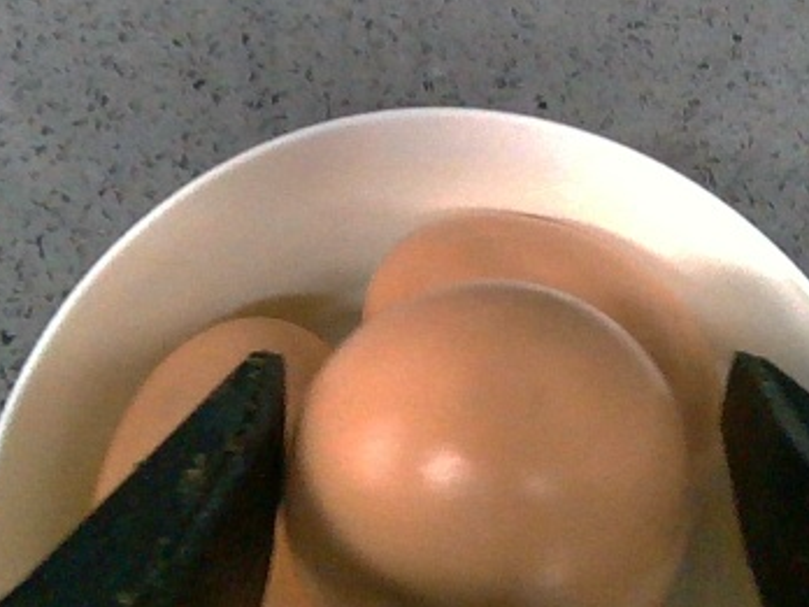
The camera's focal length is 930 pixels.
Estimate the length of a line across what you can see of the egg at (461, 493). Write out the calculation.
Physical size ≈ 4.0 cm
Opposite edges: (289, 493), (689, 493)
Apparent size = 689 - 289 = 400 px
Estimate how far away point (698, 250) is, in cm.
13.4
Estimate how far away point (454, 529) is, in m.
0.082
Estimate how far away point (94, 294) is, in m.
0.122
